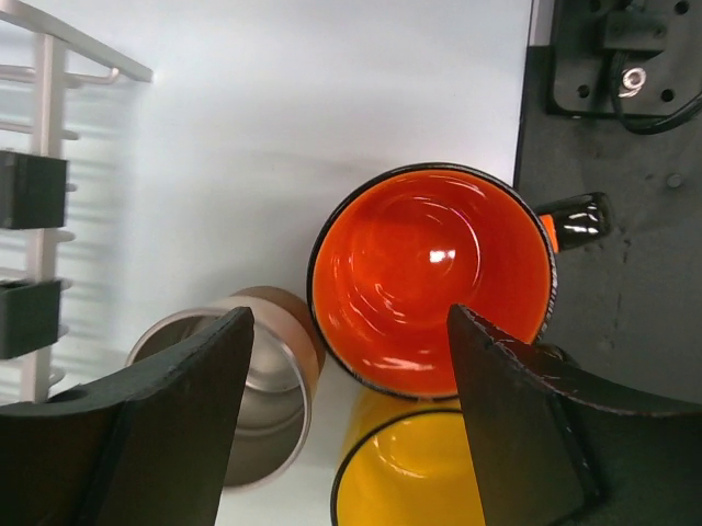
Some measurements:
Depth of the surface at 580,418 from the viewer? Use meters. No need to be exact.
0.06 meters.

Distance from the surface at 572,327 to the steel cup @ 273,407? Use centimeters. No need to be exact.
17 centimeters.

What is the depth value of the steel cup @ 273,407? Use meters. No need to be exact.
0.23 meters.

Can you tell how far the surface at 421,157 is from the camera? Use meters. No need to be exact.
0.23 meters.

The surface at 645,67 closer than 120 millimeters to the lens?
No.

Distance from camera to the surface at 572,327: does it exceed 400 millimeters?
No.

